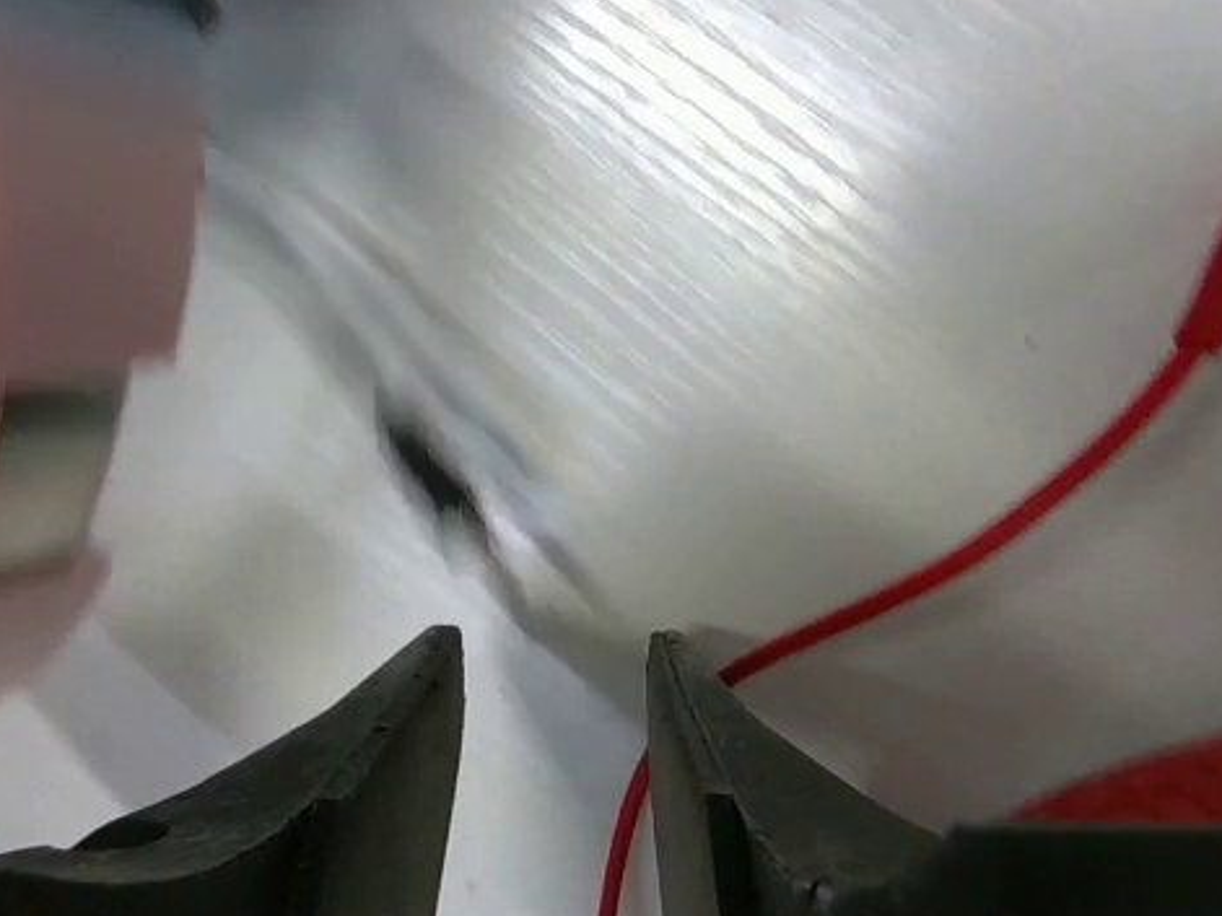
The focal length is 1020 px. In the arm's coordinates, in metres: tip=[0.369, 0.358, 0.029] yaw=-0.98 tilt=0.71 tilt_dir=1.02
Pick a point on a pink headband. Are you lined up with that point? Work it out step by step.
Pink headband: at (68, 123)
Going straight down, the gripper lands at: (572, 635)
Error right in the image ≈ -0.034 m
Error up in the image ≈ 0.069 m
Image right, in the arm's axes = (cos(yaw), sin(yaw)) = (cos(-0.98), sin(-0.98)) = (0.557, -0.830)
Image up, in the arm's axes = (-sin(yaw), cos(yaw)) = (0.830, 0.557)
Move = error right × image right + error up × image up = -0.034 × (0.557, -0.830) + 0.069 × (0.830, 0.557) = (0.038, 0.067) m
Target = tip + move = (0.369, 0.358) + (0.038, 0.067) = (0.407, 0.425) m
Distance to move = √(0.038² + 0.067²) = 0.077 m
Lined up (within 0.02 m)? 0.077 ≥ 0.02, so no
